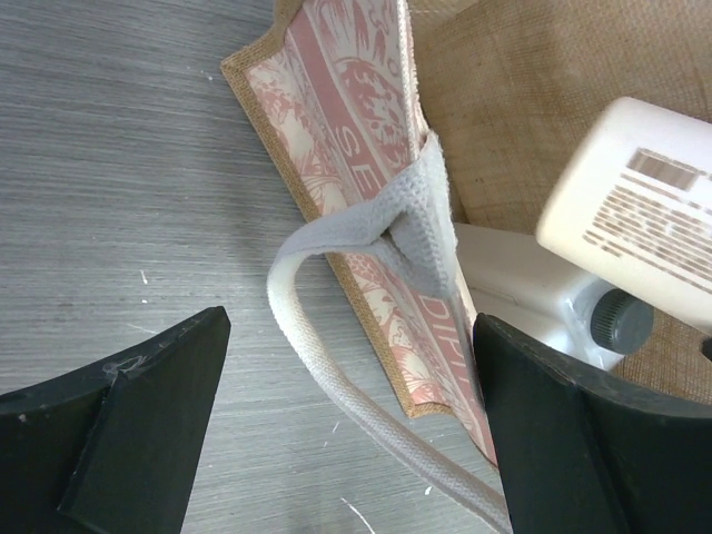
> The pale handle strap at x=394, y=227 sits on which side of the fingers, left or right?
Pretty sure it's right.
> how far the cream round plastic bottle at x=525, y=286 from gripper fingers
Something like 157 millimeters.
